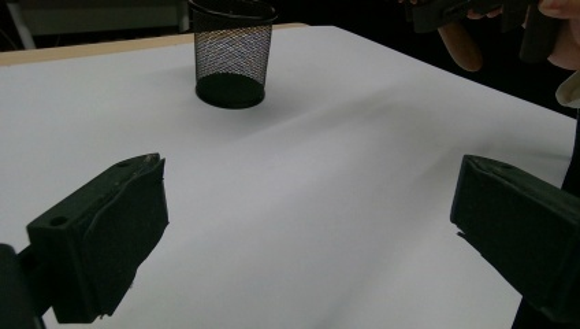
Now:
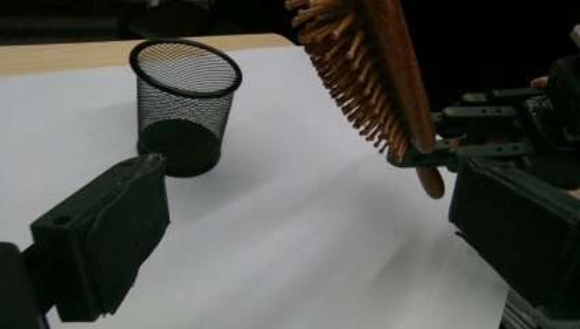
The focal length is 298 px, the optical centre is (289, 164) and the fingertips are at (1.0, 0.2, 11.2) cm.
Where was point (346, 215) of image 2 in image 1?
[379, 130]
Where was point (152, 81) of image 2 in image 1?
[206, 11]
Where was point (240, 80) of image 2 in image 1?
[277, 12]
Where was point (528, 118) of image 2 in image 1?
out of view
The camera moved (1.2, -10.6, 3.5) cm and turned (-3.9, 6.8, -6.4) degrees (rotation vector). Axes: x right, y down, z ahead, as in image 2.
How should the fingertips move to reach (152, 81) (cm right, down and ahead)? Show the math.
In image 1: (206, 11)
Lens distortion: small
Corrected for the turn = (206, 11) rotated by (3.9, -6.8, 6.4) degrees = (183, -33)
Shift in y = -33 - 81 = -114 px
Pixels from centre = -33 - 164 = -197 px
Depth = (focal length * move down - pixels from centre * move ahead) / shift = (298 * (-10.6) - (-197) * 3.5) / (-114) = (-3158.8 - (-689.5)) / (-114) = -2469.3 / (-114) = 21.7 cm
Right of the camera = (x - centre x) * depth / focal length = (152 - 289) * 21.7 / 298 = -10.0 cm
Down from the camera = (y - centre y) * depth / focal length = (81 - 164) * 21.7 / 298 = -6.0 cm
Offset = (right, down, depth) - fingertips = (-10.0, -6.0, 21.7) - (1.0, 0.2, 11.2) = (-11.0, -6.2, 10.5) cm
Between the fingers? no
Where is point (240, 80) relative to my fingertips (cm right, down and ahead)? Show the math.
In image 1: (277, 12)
Lens distortion: small
Corrected for the turn = (277, 12) rotated by (3.9, -6.8, 6.4) degrees = (259, -18)
Shift in y = -18 - 80 = -98 px
Pixels from centre = -18 - 164 = -182 px
Depth = (focal length * move down - pixels from centre * move ahead) / shift = (298 * (-10.6) - (-182) * 3.5) / (-98) = (-3158.8 - (-637)) / (-98) = -2521.8 / (-98) = 25.7 cm
Right of the camera = (x - centre x) * depth / focal length = (240 - 289) * 25.7 / 298 = -4.2 cm
Down from the camera = (y - centre y) * depth / focal length = (80 - 164) * 25.7 / 298 = -7.2 cm
Offset = (right, down, depth) - fingertips = (-4.2, -7.2, 25.7) - (1.0, 0.2, 11.2) = (-5.2, -7.4, 14.5) cm
Between the fingers? no
